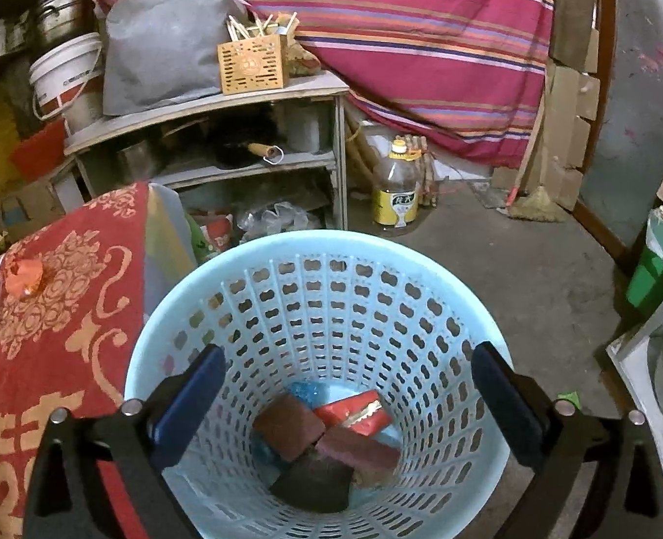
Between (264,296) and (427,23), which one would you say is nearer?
(264,296)

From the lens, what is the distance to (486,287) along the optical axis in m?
0.863

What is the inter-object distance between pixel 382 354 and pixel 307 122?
592 mm

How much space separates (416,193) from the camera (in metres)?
0.978

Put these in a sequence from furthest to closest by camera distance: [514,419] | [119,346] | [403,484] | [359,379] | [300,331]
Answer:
1. [359,379]
2. [300,331]
3. [403,484]
4. [119,346]
5. [514,419]

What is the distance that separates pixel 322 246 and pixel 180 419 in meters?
0.196

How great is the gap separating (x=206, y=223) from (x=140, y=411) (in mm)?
904

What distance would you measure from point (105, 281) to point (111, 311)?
50mm

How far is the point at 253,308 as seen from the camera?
0.888 feet

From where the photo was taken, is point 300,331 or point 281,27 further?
point 281,27

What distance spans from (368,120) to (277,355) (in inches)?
38.53

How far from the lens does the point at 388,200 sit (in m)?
0.954

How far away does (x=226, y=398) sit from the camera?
262 millimetres

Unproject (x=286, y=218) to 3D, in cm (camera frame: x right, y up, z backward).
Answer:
(-13.5, 15.0, -87.9)

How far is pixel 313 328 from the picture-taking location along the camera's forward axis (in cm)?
31.4

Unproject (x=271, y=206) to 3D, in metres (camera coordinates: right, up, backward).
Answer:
(-0.186, 0.190, -0.896)

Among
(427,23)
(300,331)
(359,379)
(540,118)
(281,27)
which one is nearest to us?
(300,331)

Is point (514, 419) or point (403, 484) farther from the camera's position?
point (403, 484)

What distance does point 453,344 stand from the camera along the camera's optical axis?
0.698 feet

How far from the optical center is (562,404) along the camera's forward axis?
0.202 ft

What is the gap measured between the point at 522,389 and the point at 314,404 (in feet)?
1.075

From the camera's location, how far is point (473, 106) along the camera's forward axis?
3.166 ft

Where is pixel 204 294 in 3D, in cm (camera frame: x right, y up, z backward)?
(-10.1, -2.1, -22.3)
